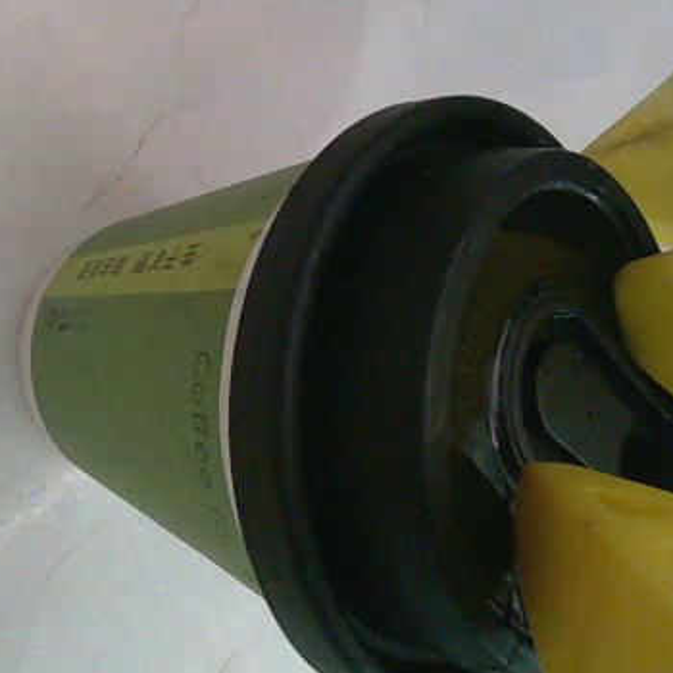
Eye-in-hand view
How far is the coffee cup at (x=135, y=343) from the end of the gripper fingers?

3.6 centimetres

